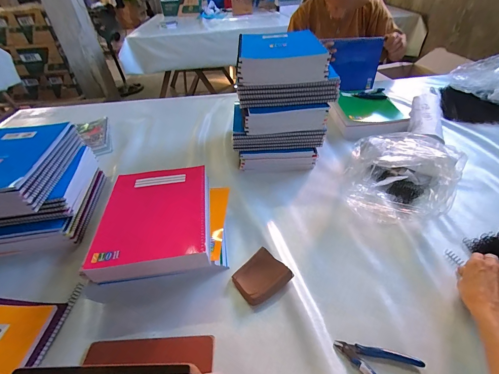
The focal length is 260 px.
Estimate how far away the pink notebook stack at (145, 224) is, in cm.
53.3
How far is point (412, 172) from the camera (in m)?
0.557
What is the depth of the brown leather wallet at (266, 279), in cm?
50.0
